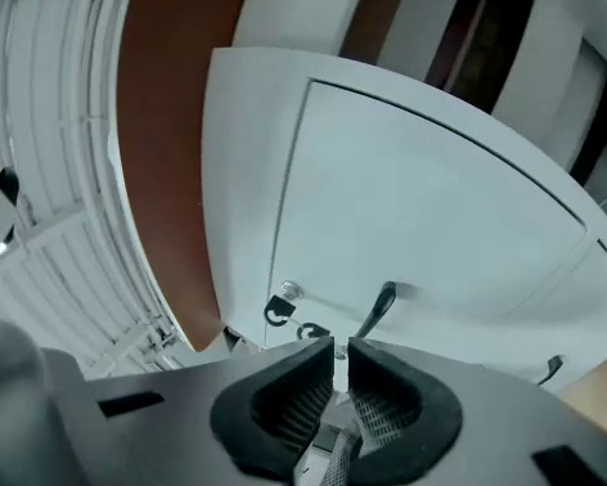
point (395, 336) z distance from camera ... 13.5 centimeters
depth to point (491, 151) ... 5.5 centimeters
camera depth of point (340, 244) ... 11.8 centimeters
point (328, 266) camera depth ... 13.1 centimeters
